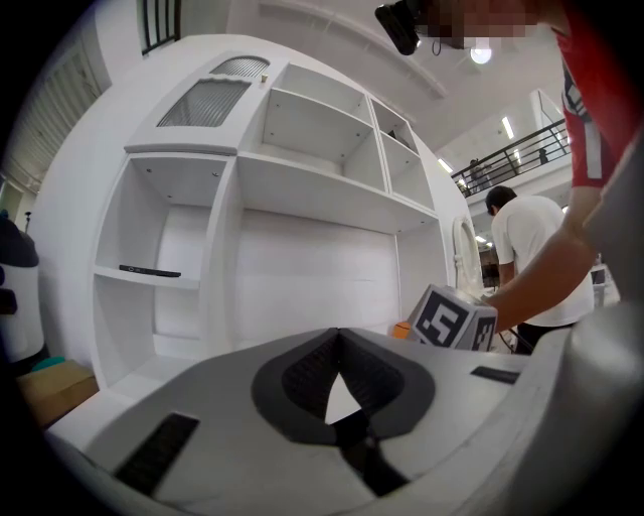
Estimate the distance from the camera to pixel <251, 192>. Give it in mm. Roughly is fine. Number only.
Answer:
359
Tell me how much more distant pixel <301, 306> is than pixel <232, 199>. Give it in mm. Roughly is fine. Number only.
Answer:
195
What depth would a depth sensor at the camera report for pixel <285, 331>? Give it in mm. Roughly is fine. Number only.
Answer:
438
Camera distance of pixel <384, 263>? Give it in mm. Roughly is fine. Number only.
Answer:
651
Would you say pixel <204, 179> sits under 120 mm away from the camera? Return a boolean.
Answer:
False
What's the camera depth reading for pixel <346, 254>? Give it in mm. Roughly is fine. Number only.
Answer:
575
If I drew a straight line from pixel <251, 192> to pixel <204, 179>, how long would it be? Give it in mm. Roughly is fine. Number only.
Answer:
121
